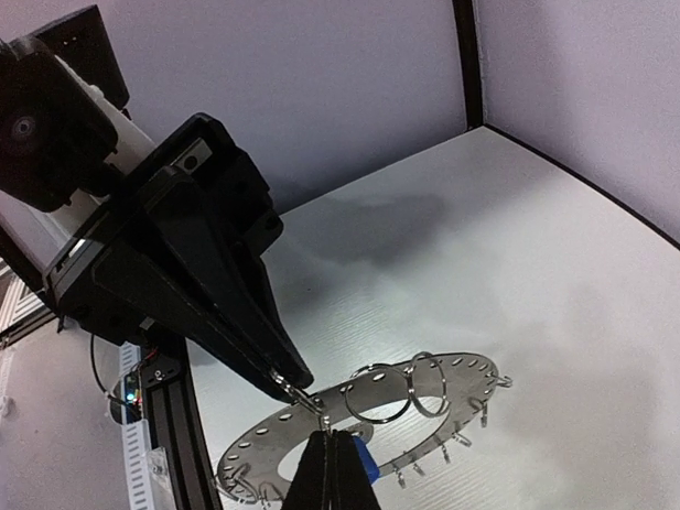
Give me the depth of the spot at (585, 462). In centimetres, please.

It's 28cm away.

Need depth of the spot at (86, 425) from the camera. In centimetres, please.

I'd estimate 44cm.

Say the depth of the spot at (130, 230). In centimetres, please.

The spot at (130, 230) sits about 12cm away.

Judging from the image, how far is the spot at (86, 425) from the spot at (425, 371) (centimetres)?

About 57cm.

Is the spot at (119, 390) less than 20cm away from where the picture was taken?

nope

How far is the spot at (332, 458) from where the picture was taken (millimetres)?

77mm from the camera.

